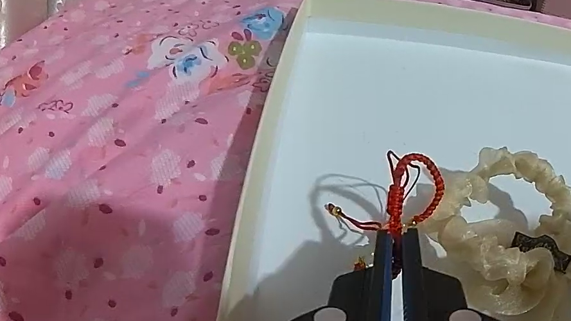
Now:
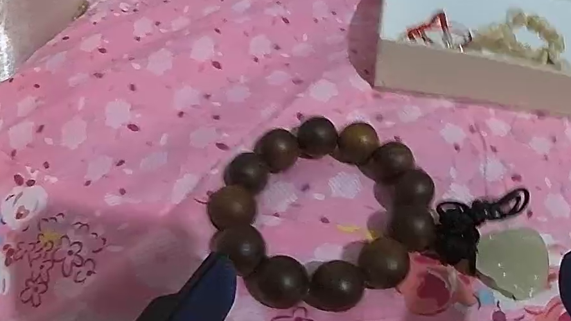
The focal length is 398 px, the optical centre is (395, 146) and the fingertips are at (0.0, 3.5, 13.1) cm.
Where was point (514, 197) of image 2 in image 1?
out of view
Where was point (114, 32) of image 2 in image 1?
out of view
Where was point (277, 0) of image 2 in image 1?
[115, 141]
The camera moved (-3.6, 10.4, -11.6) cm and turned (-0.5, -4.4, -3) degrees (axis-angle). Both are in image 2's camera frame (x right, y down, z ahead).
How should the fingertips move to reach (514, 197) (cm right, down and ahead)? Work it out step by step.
Same point in image 1: out of view, so can't triangulate
Estimated depth ≈ 17.8 cm
Right of the camera ≈ 5.5 cm
Down from the camera ≈ 2.4 cm
Offset = (right, down, depth) - fingertips = (5.5, 2.4, 17.8) - (0.0, 3.5, 13.1) = (5.5, -1.1, 4.7) cm
Would closing now pinch that exact spot? no
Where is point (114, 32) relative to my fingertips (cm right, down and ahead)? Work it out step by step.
Same point in image 1: out of view, so can't triangulate
Estimated depth ≈ 23.7 cm
Right of the camera ≈ -21.3 cm
Down from the camera ≈ -8.6 cm
Offset = (right, down, depth) - fingertips = (-21.3, -8.6, 23.7) - (0.0, 3.5, 13.1) = (-21.3, -12.1, 10.6) cm
Would closing now pinch that exact spot? no
